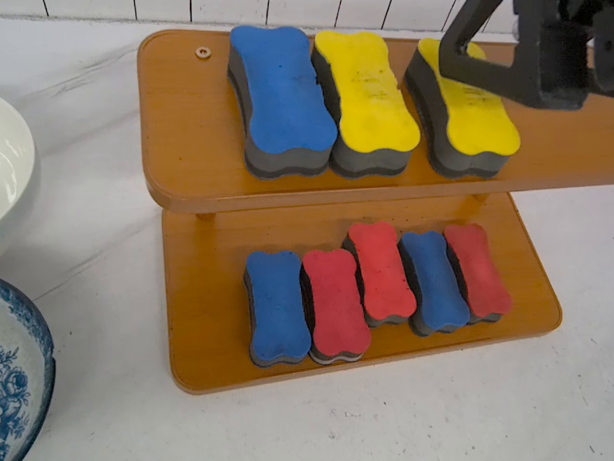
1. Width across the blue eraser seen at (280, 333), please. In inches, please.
About 1.3 inches.
